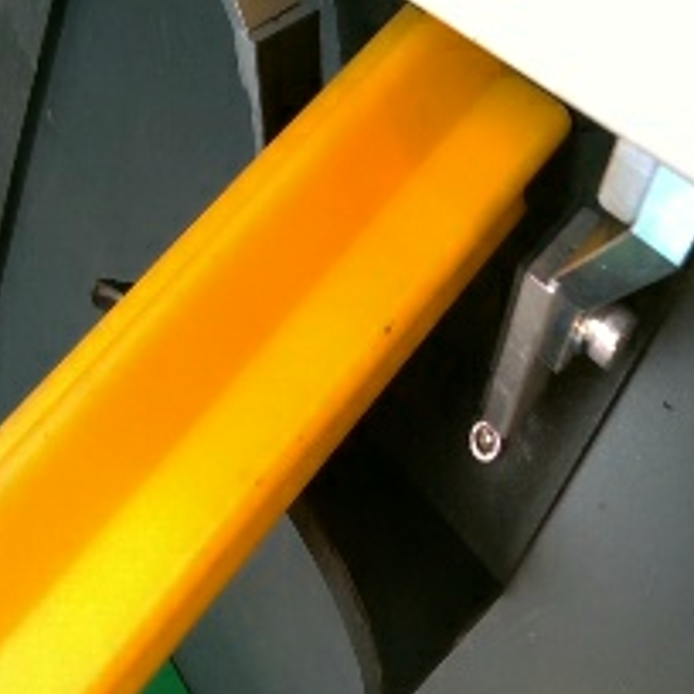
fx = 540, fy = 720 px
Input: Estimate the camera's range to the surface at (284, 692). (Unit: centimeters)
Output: roughly 21.0 centimetres
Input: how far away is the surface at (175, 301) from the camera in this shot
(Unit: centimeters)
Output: roughly 10.2 centimetres
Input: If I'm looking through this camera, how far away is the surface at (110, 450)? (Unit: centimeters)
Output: roughly 9.7 centimetres
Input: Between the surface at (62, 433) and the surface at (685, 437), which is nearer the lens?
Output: the surface at (62, 433)
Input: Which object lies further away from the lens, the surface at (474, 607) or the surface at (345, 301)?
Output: the surface at (474, 607)
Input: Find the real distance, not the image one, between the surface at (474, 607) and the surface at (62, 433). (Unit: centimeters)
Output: roughly 10.4 centimetres
